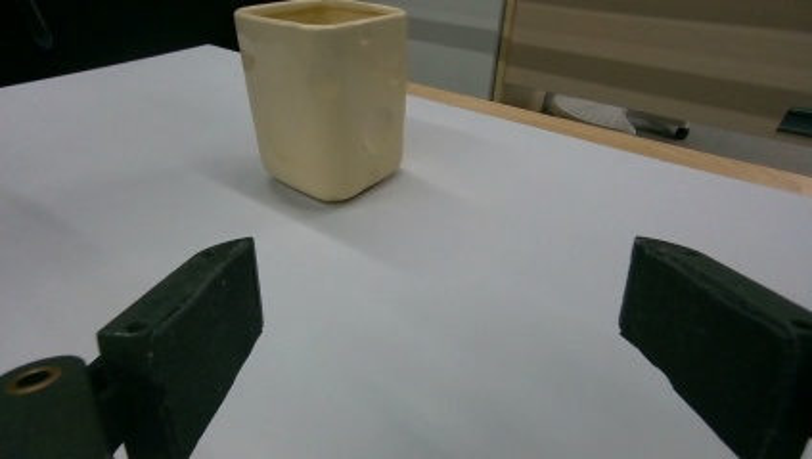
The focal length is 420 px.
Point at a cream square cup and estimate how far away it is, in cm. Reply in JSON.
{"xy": [322, 46], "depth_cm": 21.0}
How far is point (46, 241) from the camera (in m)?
0.237
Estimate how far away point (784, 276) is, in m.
0.228
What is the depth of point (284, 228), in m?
0.254
